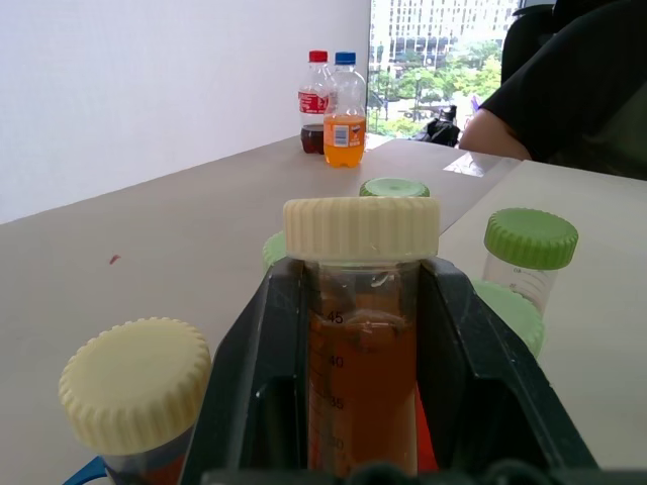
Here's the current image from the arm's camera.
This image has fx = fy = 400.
**Ranking the spot at <509, 61> and the spot at <525, 348> by distance from the camera, which comes out farther? Tell me briefly.**
the spot at <509, 61>

**Ranking the spot at <350, 391> and the spot at <569, 227> by distance from the camera, which comes out farther? Tell me briefly.**
the spot at <569, 227>

**From the camera's point of view, is the spot at <343, 447> more than 7 inches away? Answer yes or no.**
No

**From the camera, how far is the spot at <107, 373>? Answer in a sentence.**
I'd say 3.7 inches.

**I'd like to know the distance between the spot at <343, 447> and the spot at <509, 61>. Tell me briefly.**
39.9 inches

